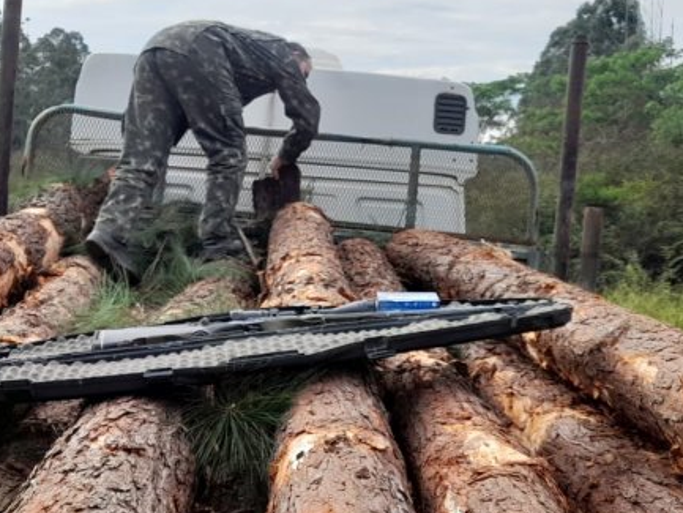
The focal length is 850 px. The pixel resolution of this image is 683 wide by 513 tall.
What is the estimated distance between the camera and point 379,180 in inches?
253

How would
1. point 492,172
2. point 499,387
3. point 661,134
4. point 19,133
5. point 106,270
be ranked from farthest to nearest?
point 19,133 > point 661,134 > point 492,172 > point 106,270 > point 499,387

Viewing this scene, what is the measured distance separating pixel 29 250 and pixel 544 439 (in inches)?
120

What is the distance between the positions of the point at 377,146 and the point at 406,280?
4.17 ft

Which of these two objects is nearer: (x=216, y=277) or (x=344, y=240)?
(x=216, y=277)

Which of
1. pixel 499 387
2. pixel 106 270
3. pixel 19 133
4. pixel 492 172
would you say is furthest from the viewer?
pixel 19 133

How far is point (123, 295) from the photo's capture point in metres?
4.45

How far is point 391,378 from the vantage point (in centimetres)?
326

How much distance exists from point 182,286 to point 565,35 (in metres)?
41.4

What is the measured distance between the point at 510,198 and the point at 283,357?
156 inches

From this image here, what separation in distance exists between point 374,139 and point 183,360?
11.6 feet

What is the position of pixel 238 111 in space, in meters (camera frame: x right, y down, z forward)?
(-0.64, -0.91, 5.31)

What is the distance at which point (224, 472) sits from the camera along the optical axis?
2.72 meters

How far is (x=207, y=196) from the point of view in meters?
5.23

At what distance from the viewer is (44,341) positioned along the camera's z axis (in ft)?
10.5

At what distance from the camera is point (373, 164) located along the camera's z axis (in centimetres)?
639

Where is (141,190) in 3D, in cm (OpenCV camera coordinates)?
(-120, -40, 513)

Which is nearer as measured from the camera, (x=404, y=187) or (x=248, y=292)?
(x=248, y=292)

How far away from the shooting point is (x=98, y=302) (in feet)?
14.3

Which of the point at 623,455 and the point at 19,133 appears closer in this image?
the point at 623,455

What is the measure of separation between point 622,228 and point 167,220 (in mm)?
9413

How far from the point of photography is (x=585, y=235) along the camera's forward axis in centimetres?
656

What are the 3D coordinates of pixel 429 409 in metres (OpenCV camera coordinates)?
(0.30, 0.53, 2.93)
